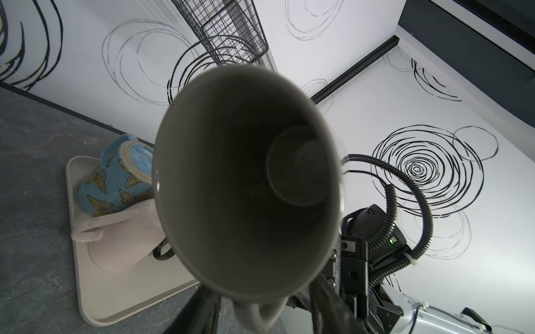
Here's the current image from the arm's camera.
Should the gripper move right or left so that it ends up farther from the tray seen at (114, 295)?
(A) left (B) right

B

On screen, must the tray seen at (114, 295) move down or up to reach the blue butterfly mug seen at (118, 184)?
(A) up (B) down

A

right or left: which way should the blue butterfly mug seen at (118, 184) be moved, in this photo, to come into line with the gripper?
(A) left (B) right

B

Moving the gripper 30 centimetres ahead, are its fingertips carried past the blue butterfly mug seen at (118, 184)?
(A) No (B) Yes

B

